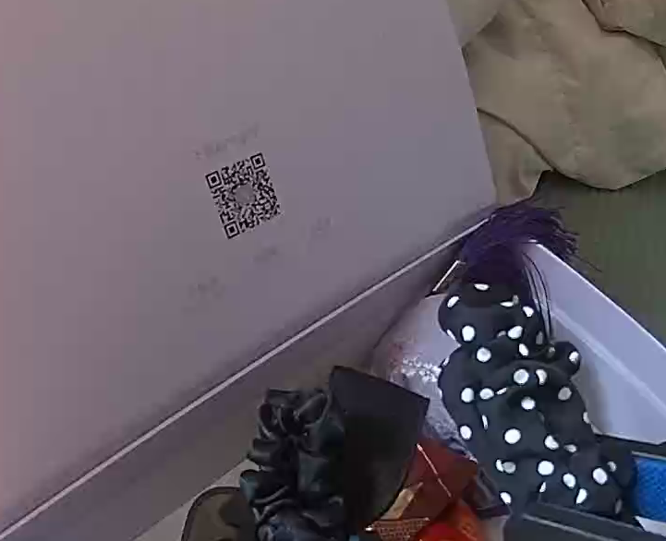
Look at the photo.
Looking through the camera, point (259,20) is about 15.2 centimetres away.
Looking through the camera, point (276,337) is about 16.5 centimetres away.
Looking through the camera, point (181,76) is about 13.9 centimetres away.
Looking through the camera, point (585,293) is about 21.1 centimetres away.
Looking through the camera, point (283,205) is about 16.2 centimetres away.
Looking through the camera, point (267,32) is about 15.4 centimetres away.
